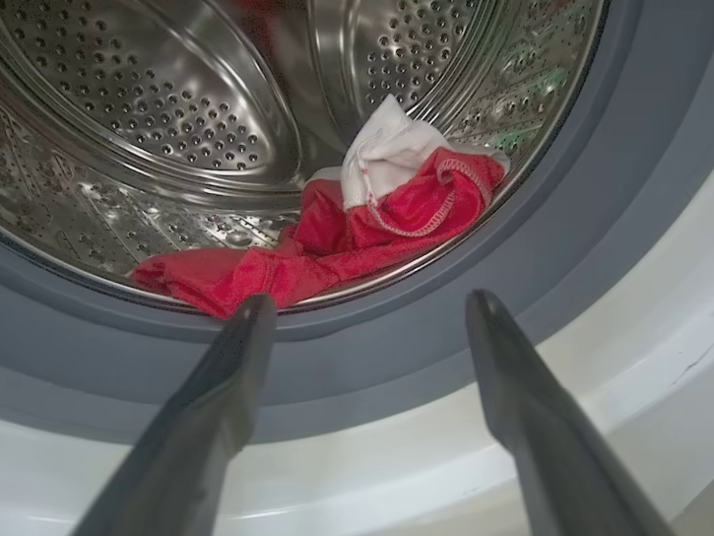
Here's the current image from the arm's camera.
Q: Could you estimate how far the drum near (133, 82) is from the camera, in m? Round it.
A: 0.47
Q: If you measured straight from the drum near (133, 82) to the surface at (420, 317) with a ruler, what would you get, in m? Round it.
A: 0.39
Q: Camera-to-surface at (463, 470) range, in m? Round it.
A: 0.28
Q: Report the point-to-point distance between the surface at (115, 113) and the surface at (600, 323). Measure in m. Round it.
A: 0.48
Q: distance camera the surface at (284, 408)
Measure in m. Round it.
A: 0.22
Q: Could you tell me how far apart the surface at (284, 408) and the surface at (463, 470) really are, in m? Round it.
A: 0.12
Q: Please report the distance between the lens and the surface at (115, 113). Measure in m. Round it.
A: 0.48
